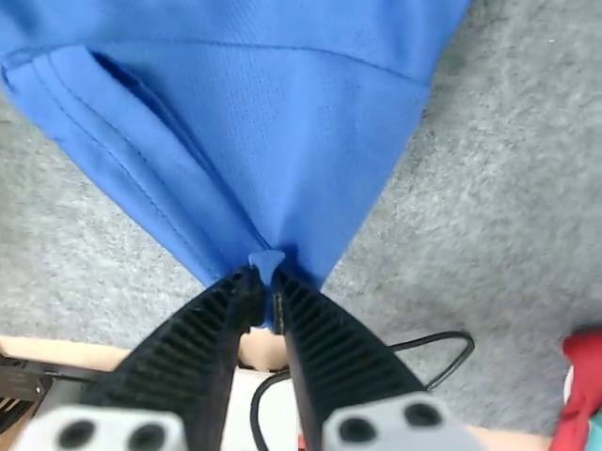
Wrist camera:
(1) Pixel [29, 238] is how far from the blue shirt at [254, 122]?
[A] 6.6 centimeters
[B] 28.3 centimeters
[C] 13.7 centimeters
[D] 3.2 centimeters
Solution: C
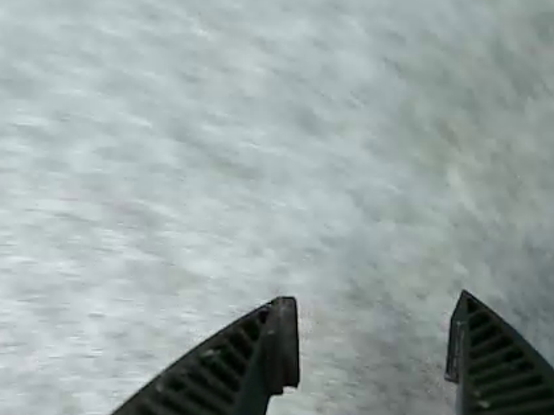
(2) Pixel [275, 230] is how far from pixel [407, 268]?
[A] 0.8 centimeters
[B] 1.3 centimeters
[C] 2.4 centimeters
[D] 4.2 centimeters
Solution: D
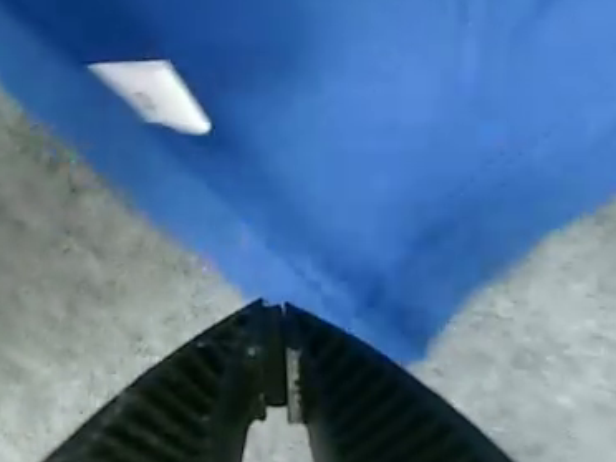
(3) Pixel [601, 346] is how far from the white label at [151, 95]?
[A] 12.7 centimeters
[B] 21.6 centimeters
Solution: A
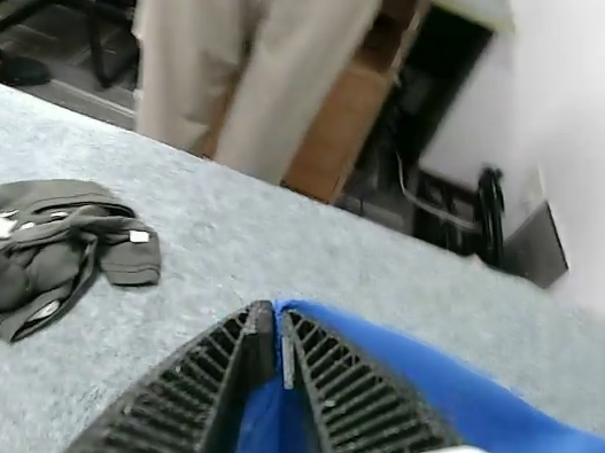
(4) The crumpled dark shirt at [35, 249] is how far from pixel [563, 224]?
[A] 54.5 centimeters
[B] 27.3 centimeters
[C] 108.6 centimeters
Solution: C
